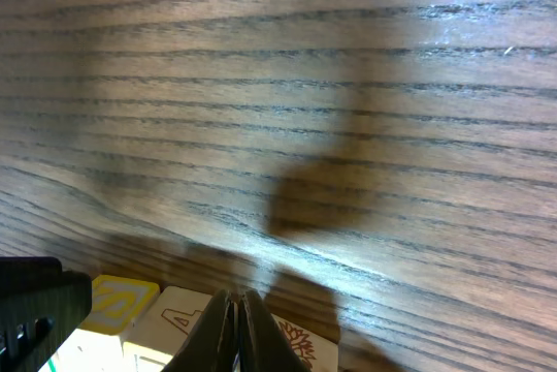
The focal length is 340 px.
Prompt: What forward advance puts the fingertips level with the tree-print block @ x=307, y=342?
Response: Approximately 0.010 m.

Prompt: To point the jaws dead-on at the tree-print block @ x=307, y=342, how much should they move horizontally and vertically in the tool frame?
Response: Right by 0.025 m and down by 0.025 m.

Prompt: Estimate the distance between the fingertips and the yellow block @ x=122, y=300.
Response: Approximately 0.051 m.

